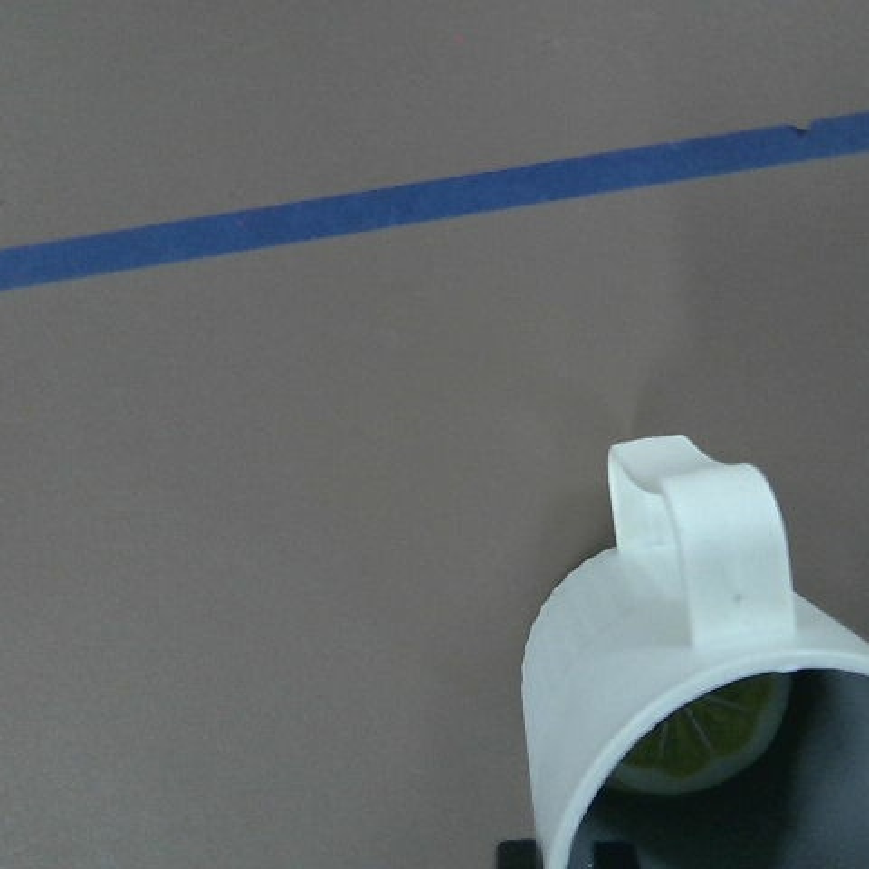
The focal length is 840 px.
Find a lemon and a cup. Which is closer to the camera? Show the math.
Lemon: pixel (726, 728), depth ≈ 21.3 cm
Cup: pixel (601, 687), depth ≈ 15.3 cm
Depths: 15.3 < 21.3
Closer: cup
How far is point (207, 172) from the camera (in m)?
0.212
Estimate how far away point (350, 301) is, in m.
0.217
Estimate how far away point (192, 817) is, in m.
0.231
